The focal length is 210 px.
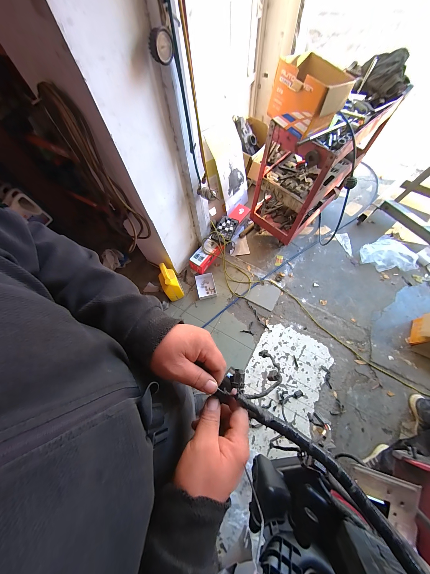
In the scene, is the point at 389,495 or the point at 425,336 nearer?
the point at 389,495

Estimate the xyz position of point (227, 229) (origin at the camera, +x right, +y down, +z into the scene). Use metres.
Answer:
(0.090, -0.432, 1.545)

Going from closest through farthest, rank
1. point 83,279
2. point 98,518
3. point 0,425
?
1. point 0,425
2. point 98,518
3. point 83,279

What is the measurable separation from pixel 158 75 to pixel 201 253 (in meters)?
0.963

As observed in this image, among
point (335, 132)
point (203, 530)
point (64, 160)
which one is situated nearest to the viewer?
point (203, 530)

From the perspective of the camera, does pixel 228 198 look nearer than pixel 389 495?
No

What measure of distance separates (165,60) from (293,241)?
1.371 meters

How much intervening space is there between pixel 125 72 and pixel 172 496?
97.7cm

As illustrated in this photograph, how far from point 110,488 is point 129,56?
3.189ft

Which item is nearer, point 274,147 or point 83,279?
point 83,279

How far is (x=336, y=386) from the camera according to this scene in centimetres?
126.7

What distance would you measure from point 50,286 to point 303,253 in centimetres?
170.2

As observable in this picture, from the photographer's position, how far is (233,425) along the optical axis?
0.922ft

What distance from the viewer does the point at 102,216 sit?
1527mm

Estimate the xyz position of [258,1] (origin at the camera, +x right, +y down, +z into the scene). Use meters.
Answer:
(0.286, -1.872, 1.351)

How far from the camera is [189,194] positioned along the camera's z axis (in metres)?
1.184

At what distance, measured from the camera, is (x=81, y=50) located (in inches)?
20.12

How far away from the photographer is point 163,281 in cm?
130.1

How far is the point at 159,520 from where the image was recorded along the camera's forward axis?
0.729 feet

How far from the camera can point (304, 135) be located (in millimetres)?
941

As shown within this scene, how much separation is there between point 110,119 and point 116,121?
1.8cm

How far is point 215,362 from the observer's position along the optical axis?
293 mm

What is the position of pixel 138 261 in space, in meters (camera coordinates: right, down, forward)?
(-0.605, -0.204, 1.619)
